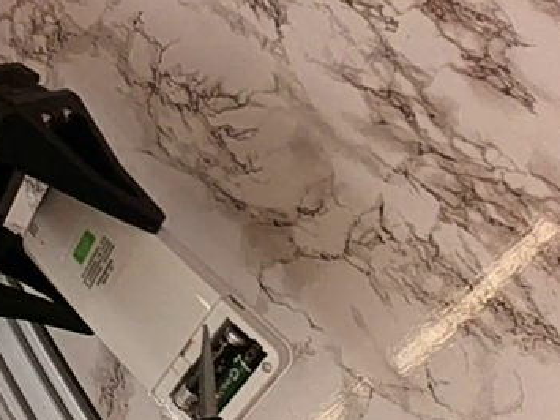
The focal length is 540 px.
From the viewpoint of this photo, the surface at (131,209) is 0.209 meters away.
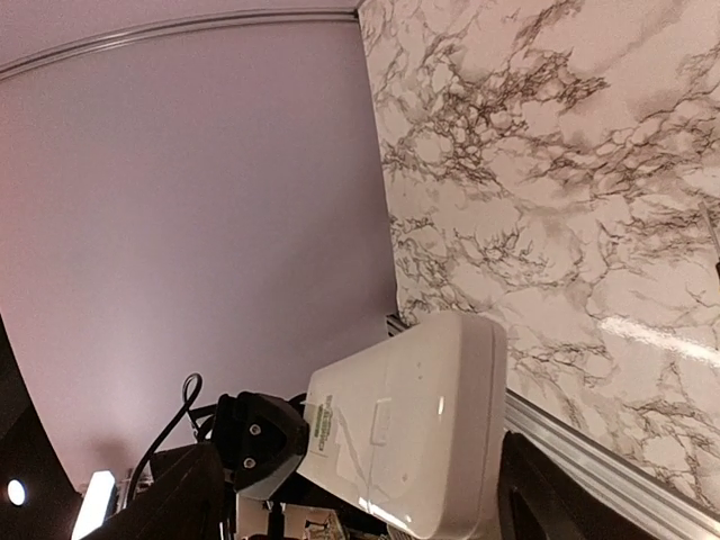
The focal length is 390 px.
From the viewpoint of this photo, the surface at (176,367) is 0.792 meters away.
